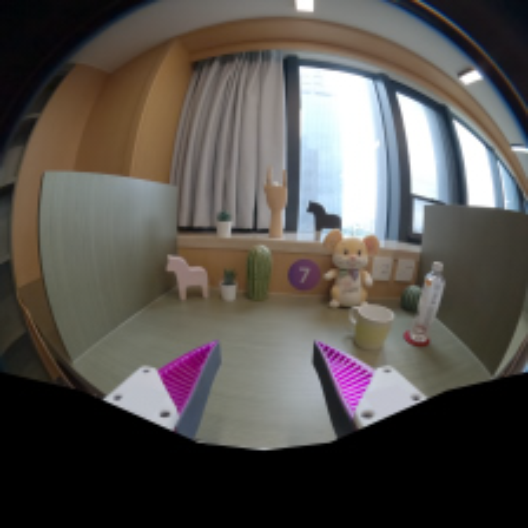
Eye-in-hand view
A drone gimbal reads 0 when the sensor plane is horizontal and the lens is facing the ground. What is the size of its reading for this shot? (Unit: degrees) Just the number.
77
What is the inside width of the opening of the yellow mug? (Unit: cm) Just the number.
8.5
